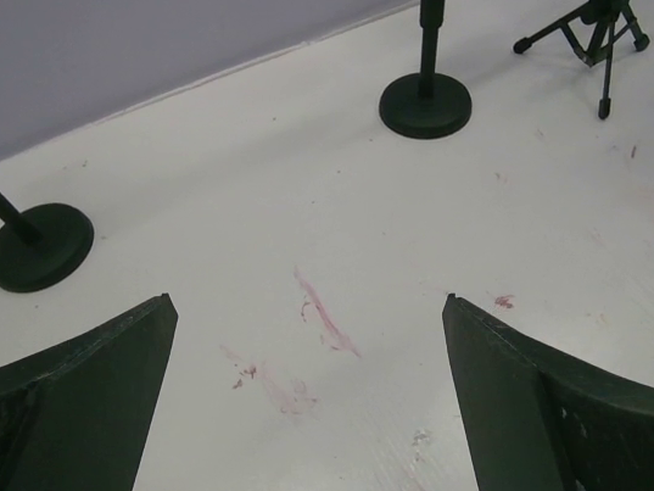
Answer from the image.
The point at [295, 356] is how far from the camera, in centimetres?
41.0 cm
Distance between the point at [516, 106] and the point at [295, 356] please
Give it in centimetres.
39.8 cm
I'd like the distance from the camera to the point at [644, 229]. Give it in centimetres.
44.9 cm
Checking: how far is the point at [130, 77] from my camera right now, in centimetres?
62.3 cm
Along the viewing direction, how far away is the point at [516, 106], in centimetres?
56.8 cm
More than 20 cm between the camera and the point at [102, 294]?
yes
